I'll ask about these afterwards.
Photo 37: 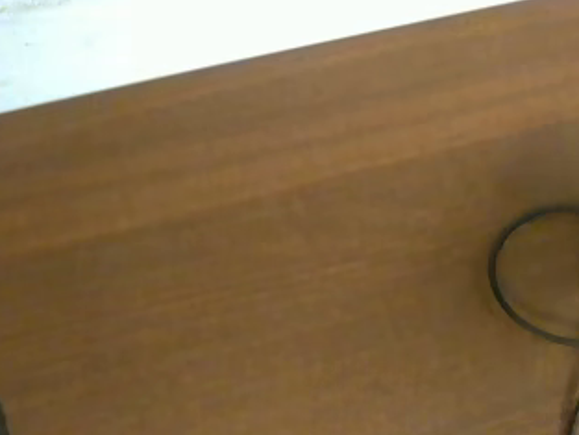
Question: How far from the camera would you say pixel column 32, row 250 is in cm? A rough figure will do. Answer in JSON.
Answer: {"estimate_cm": 52}

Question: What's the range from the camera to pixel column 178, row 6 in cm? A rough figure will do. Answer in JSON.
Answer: {"estimate_cm": 52}

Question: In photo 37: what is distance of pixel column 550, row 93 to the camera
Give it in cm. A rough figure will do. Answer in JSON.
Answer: {"estimate_cm": 57}

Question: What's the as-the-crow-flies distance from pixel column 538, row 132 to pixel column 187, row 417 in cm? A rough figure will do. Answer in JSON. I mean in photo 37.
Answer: {"estimate_cm": 40}

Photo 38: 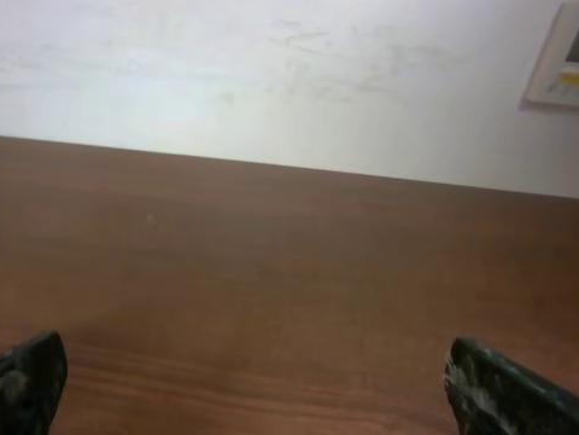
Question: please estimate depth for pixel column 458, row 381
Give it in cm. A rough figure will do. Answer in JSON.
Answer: {"estimate_cm": 9}

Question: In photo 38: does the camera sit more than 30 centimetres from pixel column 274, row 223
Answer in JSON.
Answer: {"estimate": true}

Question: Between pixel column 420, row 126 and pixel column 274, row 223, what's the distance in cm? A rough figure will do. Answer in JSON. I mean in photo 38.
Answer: {"estimate_cm": 28}

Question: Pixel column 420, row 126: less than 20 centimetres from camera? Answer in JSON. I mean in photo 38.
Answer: {"estimate": false}

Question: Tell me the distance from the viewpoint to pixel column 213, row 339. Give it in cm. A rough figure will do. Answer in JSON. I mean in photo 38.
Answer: {"estimate_cm": 31}

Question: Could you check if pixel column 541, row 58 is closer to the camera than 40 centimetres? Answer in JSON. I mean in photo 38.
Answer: {"estimate": false}

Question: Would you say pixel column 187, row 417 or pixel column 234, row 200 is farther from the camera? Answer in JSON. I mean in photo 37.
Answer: {"estimate": "pixel column 234, row 200"}

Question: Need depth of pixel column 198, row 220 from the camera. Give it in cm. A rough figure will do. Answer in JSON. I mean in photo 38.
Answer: {"estimate_cm": 46}

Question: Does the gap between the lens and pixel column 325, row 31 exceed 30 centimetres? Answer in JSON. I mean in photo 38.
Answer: {"estimate": true}

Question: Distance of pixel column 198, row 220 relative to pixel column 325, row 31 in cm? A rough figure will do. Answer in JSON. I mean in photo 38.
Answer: {"estimate_cm": 31}

